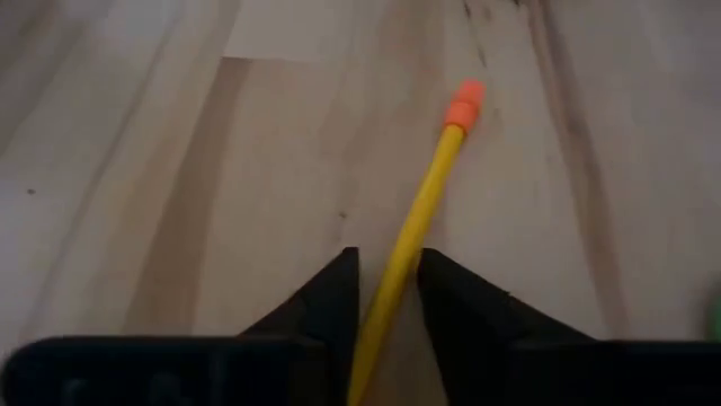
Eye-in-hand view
Q: How far must I push the gripper forward so the fingertips line up with the long yellow pencil?
A: Roughly 7 millimeters.
Q: What's the left-right separation from the fingertips to the long yellow pencil?
A: That's 19 millimeters right.
Q: Tell me whether the long yellow pencil is above or below the gripper axis in the wrist view, and how far.
A: Moving 49 millimeters up aligns it.
